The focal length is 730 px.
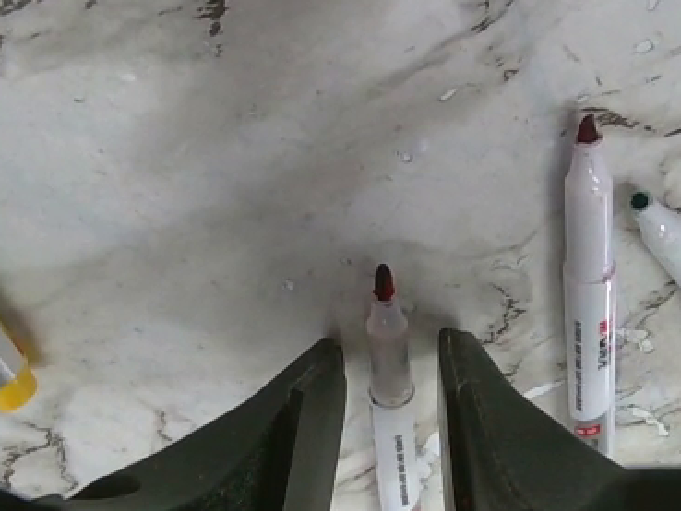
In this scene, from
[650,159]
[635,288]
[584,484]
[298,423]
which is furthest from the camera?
[635,288]

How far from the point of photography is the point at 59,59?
10.5cm

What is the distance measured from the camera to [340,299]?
0.140 meters

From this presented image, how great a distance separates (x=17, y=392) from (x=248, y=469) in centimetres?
7.5

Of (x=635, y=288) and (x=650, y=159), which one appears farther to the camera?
(x=635, y=288)

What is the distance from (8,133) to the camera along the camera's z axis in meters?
0.113

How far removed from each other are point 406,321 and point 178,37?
6.8 cm

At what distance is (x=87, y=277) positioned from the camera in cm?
13.3

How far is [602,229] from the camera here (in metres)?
0.122

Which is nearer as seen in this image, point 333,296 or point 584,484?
point 584,484

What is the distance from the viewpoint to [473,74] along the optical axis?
0.358 ft

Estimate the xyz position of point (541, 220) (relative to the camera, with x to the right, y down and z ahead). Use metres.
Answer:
(0.037, -0.006, 0.130)

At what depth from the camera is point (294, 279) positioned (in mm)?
136

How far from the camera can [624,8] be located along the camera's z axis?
0.103 m

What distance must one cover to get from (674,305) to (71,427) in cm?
13.2

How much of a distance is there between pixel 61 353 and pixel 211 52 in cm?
7.2

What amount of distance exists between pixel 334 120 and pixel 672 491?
88 millimetres

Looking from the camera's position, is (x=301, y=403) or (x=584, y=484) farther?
(x=301, y=403)

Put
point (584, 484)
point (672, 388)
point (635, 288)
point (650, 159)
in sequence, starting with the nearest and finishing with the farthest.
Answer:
point (584, 484), point (650, 159), point (635, 288), point (672, 388)

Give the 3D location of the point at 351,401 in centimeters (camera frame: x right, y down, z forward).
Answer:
(0.3, 3.3, 16.3)

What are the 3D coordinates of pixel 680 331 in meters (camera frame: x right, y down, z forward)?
(0.076, 0.017, 0.154)

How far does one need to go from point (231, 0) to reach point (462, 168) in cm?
4.6

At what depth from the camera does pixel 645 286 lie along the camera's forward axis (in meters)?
0.143
